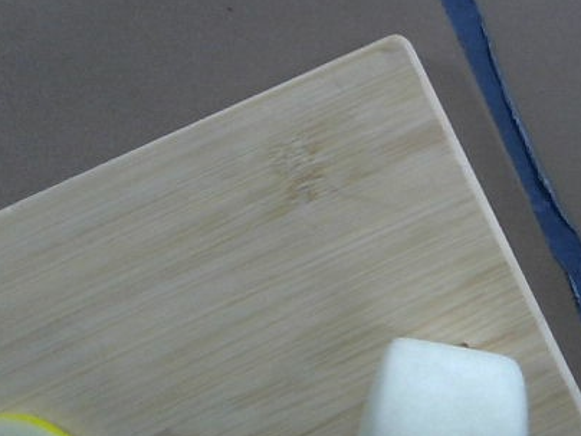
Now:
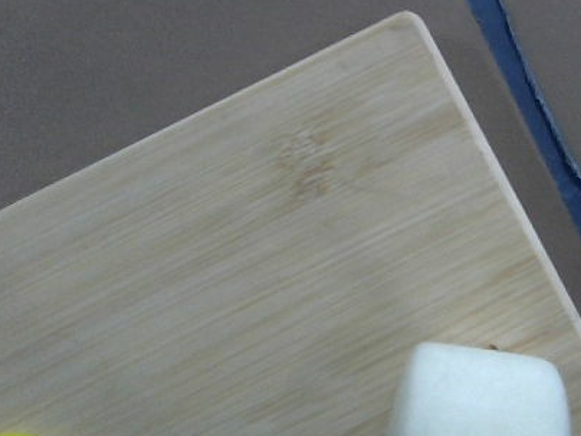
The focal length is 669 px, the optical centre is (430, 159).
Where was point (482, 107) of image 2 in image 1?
[463, 124]
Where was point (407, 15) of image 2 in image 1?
[397, 38]
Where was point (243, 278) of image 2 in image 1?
[237, 274]
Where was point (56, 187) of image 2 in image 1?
[66, 185]
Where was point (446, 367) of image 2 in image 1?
[419, 359]
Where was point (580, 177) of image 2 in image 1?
[550, 192]
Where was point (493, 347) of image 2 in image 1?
[464, 344]
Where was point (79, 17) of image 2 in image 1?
[92, 28]
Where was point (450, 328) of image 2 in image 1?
[426, 327]
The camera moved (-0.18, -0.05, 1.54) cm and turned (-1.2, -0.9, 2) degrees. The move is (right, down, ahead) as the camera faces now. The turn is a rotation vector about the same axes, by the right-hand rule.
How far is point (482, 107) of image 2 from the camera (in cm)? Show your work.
Same point in image 1: (463, 124)
Lens distortion: small
Corrected for the turn = (463, 124) rotated by (1.2, 0.9, -2) degrees = (472, 109)
Shift in x = 472 - 482 = -10 px
Pixels from centre = 472 - 430 = 42 px
Depth = (focal length * move right - pixels from centre * move ahead) / shift = (669 * (-0.18) - 42 * 1.54) / (-10) = (-120.42 - 64.68) / (-10) = -185.1 / (-10) = 18.5 cm
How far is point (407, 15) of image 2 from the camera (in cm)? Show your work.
Same point in image 1: (397, 38)
Lens distortion: small
Corrected for the turn = (397, 38) rotated by (1.2, 0.9, -2) degrees = (403, 25)
Shift in y = 25 - 15 = 10 px
Pixels from centre = 25 - 159 = -134 px
Depth = (focal length * move down - pixels from centre * move ahead) / shift = (669 * (-0.05) - (-134) * 1.54) / 10 = (-33.45 - (-206.36)) / 10 = 172.91 / 10 = 17.3 cm
